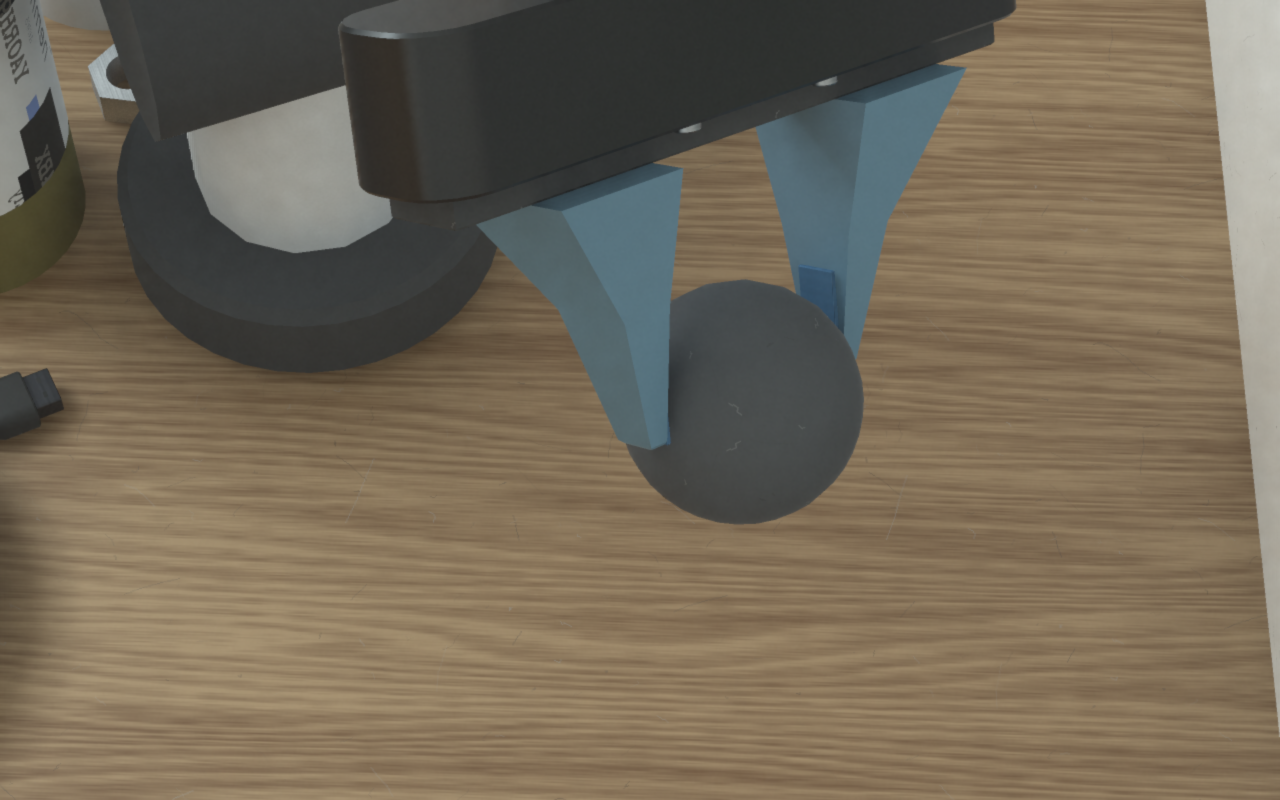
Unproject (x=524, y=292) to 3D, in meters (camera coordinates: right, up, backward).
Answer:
(-0.039, 0.036, -0.991)

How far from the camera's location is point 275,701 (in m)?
0.91

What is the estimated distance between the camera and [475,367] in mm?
974

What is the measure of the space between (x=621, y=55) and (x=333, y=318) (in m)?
0.48

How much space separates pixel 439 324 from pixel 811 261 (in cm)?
45.1

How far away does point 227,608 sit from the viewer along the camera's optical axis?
92.3cm

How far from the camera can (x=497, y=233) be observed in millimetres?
490

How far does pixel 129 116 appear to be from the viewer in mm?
1025

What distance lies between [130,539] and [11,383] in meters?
0.07

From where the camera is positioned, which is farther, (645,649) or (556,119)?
(645,649)

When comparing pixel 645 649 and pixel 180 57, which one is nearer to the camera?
pixel 180 57

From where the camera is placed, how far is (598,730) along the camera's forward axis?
902 mm

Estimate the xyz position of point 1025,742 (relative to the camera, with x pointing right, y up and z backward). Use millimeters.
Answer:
(119, -106, -901)

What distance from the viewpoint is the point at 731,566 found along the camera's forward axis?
934mm

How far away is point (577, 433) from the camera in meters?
0.96

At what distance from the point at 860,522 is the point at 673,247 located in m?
0.46
